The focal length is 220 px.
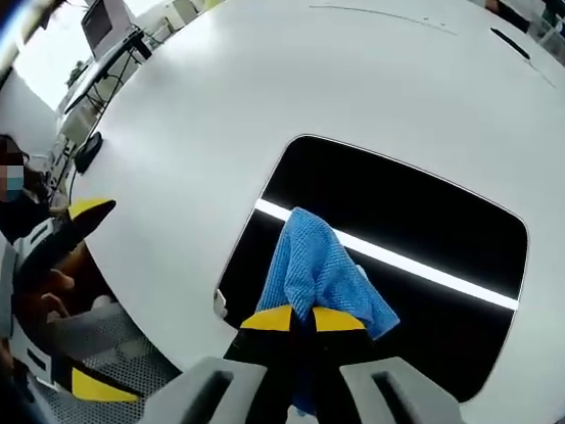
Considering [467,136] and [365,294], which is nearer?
[365,294]

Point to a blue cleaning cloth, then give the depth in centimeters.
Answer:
(312,269), 11.1 centimeters

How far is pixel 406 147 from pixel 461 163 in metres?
0.05

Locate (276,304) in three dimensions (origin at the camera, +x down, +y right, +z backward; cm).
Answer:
(5.1, -0.4, -11.0)

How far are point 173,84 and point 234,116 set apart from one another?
0.20m

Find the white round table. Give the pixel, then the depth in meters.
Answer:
[259,76], 0.228 meters

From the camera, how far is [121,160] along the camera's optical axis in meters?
0.26

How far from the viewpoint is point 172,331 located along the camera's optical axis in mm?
154

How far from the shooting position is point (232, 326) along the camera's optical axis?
0.14 metres

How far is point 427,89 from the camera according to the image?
0.16 m

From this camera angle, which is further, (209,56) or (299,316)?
(209,56)

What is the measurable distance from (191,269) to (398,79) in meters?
0.28

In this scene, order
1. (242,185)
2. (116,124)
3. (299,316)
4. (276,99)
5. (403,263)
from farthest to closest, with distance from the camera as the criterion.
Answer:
(116,124) → (276,99) → (242,185) → (403,263) → (299,316)

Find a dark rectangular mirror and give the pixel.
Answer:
(432, 228)

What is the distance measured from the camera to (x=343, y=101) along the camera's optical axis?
0.18 m

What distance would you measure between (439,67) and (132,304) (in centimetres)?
45.6

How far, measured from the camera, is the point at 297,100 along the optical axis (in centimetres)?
19.6

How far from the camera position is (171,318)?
6.22 inches

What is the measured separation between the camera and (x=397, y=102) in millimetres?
166

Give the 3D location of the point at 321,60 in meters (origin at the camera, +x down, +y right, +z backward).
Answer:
(-0.185, 0.045, -0.212)
